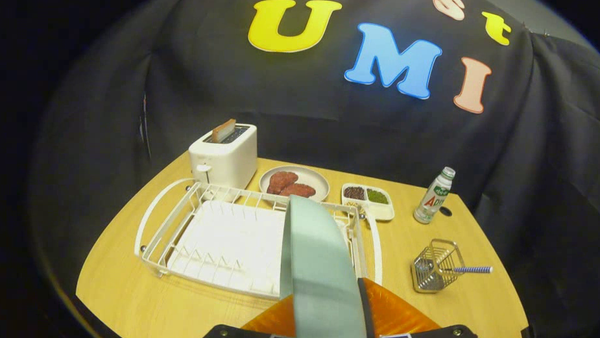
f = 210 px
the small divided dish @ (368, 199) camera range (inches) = 24
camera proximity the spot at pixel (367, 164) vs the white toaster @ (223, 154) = white toaster @ (223, 154)
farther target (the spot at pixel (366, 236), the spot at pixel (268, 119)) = spot at pixel (268, 119)
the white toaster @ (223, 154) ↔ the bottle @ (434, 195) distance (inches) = 21
